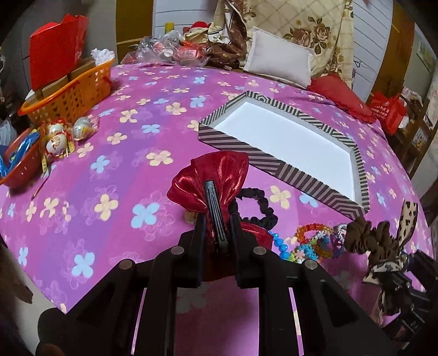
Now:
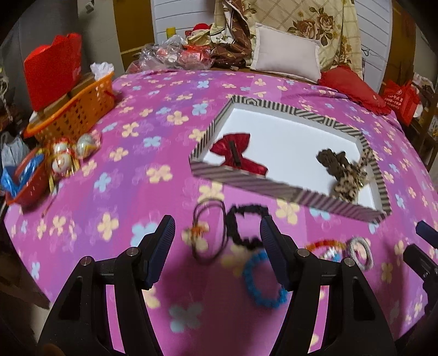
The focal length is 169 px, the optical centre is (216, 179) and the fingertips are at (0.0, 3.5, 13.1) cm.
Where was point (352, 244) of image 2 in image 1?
[339, 229]
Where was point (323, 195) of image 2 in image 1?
[314, 179]
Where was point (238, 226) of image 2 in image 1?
[238, 206]
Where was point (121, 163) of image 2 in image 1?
[119, 146]
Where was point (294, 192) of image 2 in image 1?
[291, 172]
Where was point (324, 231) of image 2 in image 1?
[314, 216]
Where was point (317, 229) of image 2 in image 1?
[307, 214]
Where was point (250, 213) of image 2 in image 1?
[248, 198]
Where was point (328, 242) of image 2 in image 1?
[317, 226]
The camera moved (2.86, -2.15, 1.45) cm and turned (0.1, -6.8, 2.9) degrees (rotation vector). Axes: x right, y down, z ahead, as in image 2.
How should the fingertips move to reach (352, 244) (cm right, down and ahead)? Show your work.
In image 1: (339, 229)
Lens distortion: too large to triangulate
Depth by eye ≈ 15.2 cm
Right of the camera ≈ 17.4 cm
Down from the camera ≈ 8.4 cm
From the fingertips = (right, down, depth) − fingertips = (17.4, 8.4, 15.2) − (0.0, 3.5, 13.1) = (17.4, 4.9, 2.1) cm
Between the fingers? no
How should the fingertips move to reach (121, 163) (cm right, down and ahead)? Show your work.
In image 1: (119, 146)
Lens distortion: significant, but it mostly cancels in the depth
Without the rotation = (119, 146) rotated by (-0.1, 6.8, -2.9) degrees = (143, 152)
Disparity in x = 143 − 121 = 22 px
Pixels from centre = 143 − 216 = -73 px
Depth = (focal length × move right − pixels from centre × move ahead) / disparity = (169 × 2.86 − (-73) × 1.45) / 22 = (483.34 − (-105.85)) / 22 = 589.19 / 22 = 26.8 cm
Right of the camera ≈ -17.1 cm
Down from the camera ≈ -2.9 cm
From the fingertips = (right, down, depth) − fingertips = (-17.1, -2.9, 26.8) − (0.0, 3.5, 13.1) = (-17.1, -6.4, 13.7) cm
Between the fingers? no
